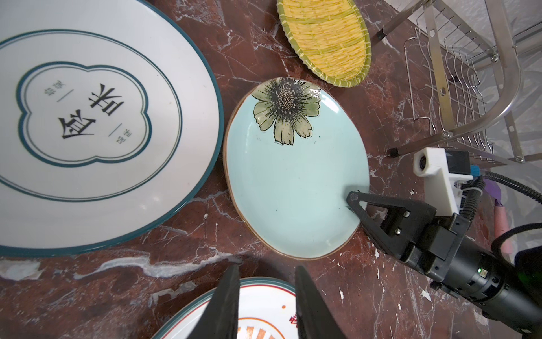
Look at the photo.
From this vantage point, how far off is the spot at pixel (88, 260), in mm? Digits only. 143
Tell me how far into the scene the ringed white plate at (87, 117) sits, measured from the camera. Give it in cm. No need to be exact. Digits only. 15
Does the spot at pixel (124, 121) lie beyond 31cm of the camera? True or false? False
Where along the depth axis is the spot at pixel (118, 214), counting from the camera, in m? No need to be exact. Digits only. 0.14
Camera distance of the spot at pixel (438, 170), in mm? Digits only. 222
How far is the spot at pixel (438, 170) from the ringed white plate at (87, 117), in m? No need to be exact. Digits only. 0.35
